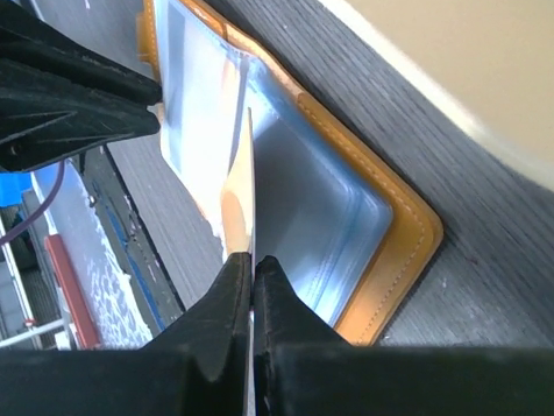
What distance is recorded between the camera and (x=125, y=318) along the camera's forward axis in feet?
1.672

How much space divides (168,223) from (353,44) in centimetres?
20.5

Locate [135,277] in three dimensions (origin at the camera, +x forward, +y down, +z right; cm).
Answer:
(40.8, 5.7, -11.6)

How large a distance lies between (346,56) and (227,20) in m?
0.063

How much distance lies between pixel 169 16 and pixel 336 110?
9.5 centimetres

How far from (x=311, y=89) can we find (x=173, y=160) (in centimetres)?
11.2

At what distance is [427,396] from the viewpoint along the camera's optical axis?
0.032 meters

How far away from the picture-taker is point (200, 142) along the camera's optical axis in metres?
0.211

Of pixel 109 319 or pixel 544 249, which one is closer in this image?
pixel 544 249

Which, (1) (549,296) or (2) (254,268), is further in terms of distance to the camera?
(2) (254,268)

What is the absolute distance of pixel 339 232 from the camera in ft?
0.471

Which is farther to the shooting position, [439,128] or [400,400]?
[439,128]

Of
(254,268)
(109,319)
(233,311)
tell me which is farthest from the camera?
(109,319)

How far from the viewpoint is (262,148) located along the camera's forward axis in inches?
6.56

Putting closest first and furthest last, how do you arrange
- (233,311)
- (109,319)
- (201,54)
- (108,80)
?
(233,311) < (201,54) < (108,80) < (109,319)

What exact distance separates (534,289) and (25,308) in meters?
4.150

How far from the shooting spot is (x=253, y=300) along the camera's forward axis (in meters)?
0.108

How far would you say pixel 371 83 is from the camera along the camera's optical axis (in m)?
0.127

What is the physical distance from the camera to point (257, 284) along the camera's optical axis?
4.54 inches

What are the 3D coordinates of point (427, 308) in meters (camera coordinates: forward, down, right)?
(0.134, 0.026, 0.040)

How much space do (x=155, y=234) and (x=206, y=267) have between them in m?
0.082

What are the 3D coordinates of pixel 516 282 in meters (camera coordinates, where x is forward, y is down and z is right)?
(0.108, 0.016, 0.051)

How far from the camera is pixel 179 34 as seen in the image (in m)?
0.196
